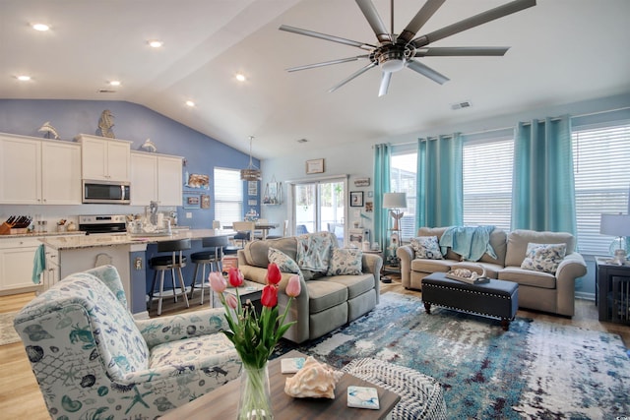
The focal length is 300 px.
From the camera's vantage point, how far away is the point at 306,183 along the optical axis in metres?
7.46

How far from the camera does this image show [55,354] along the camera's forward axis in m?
1.03

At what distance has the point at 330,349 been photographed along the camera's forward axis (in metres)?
2.67

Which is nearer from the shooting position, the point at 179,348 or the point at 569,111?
the point at 179,348

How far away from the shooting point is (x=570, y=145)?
4.12 m

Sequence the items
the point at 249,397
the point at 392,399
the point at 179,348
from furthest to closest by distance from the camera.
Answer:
the point at 179,348 → the point at 392,399 → the point at 249,397

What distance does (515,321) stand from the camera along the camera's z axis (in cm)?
334

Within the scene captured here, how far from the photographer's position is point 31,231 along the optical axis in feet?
15.8

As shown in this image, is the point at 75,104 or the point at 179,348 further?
the point at 75,104

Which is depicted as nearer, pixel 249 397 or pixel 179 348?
pixel 249 397

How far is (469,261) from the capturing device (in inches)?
176

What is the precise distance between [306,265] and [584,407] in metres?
2.44

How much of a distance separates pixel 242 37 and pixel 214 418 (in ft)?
13.4

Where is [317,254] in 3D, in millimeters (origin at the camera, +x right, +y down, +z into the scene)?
(30, 533, 3605)

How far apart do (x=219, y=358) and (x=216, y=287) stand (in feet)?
1.99

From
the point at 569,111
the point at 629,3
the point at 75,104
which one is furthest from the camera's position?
the point at 75,104

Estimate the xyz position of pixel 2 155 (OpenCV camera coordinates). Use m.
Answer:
(-4.62, -0.80, 4.43)

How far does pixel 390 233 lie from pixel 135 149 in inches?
212

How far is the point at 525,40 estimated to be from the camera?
3.28 metres

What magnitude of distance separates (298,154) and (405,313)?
4.93 metres

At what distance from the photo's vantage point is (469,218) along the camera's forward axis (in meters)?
5.14

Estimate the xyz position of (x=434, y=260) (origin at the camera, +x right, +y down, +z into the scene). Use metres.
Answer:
(1.83, 0.77, 4.59)

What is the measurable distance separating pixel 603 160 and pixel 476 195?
5.25 ft
